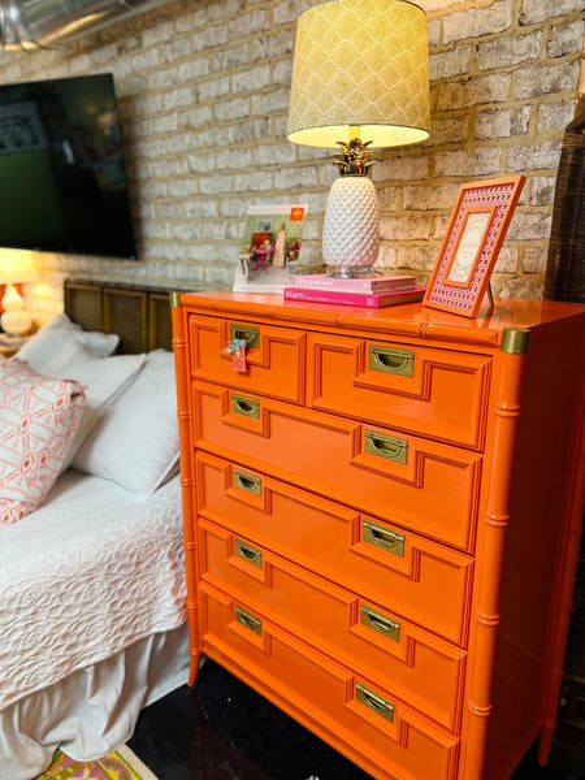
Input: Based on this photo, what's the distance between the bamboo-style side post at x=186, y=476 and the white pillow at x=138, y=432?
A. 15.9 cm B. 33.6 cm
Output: B. 33.6 cm
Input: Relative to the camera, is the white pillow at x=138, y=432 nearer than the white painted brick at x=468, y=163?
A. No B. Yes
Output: A. No
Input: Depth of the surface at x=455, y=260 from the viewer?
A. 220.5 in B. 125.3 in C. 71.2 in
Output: C. 71.2 in
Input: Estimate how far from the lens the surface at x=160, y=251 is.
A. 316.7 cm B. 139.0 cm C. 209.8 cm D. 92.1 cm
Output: A. 316.7 cm
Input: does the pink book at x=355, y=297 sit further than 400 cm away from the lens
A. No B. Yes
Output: A. No
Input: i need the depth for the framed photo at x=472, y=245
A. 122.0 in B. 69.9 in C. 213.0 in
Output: B. 69.9 in
